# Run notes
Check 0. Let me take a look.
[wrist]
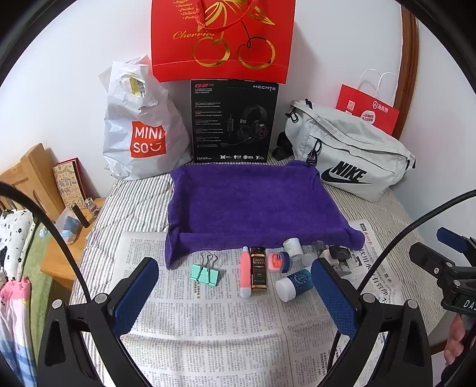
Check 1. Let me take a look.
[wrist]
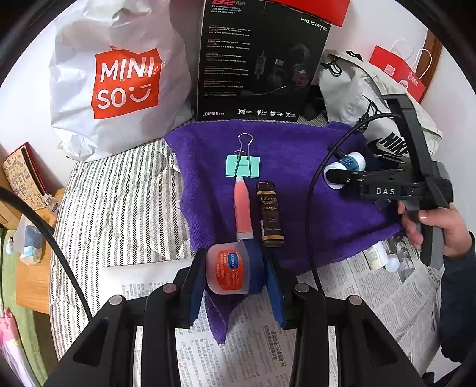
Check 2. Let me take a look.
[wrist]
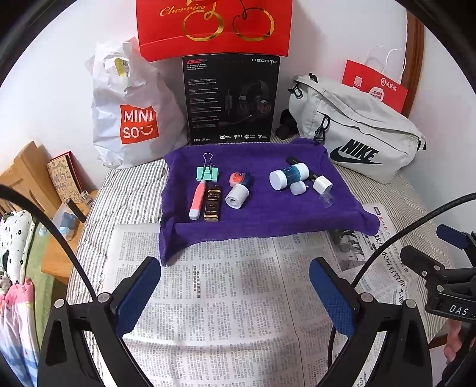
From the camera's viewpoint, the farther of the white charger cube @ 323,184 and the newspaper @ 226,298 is the white charger cube.
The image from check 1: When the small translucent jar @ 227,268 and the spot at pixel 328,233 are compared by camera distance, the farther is the spot at pixel 328,233.
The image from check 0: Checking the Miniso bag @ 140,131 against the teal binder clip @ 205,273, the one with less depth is the teal binder clip.
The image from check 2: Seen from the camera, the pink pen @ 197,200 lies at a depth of 30 cm.
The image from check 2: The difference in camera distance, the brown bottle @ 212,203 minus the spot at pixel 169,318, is 11 cm.
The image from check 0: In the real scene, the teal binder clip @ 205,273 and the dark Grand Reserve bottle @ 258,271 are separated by 8 cm, point to point.
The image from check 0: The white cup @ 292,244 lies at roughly 29 cm from the camera.
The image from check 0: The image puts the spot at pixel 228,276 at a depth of 27 cm.
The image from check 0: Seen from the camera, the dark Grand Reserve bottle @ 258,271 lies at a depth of 27 cm.
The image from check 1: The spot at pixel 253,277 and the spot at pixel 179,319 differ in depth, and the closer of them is the spot at pixel 179,319.
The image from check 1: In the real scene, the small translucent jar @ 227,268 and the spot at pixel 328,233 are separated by 15 cm, point to point.
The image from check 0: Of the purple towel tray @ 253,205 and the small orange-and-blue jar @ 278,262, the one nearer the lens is the small orange-and-blue jar.
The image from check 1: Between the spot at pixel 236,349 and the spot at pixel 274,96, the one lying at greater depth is the spot at pixel 274,96.
